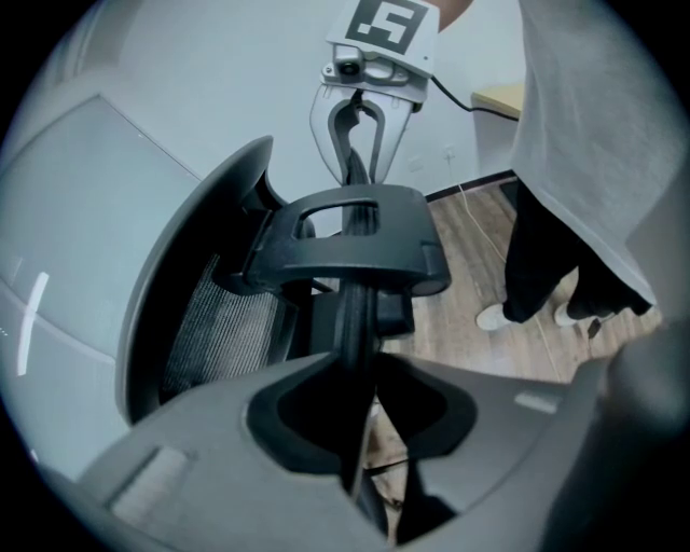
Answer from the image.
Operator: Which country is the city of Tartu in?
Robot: Tartu is in Estonia.
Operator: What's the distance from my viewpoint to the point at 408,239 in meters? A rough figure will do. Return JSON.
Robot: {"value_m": 0.10}
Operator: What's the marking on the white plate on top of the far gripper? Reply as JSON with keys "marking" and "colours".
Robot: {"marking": "square fiducial-style marker", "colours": ["black", "white"]}
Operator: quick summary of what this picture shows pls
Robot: A fisheye view from a gripper shows a dark strip threaded through a dark plastic frame, with a second gripper holding the strip's far end and a person nearby on a wood-look floor.
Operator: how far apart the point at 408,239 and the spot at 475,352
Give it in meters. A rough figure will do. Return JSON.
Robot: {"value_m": 1.07}
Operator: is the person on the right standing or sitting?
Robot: Standing
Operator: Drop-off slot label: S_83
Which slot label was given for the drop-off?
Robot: The drop-off slot label is S_83.
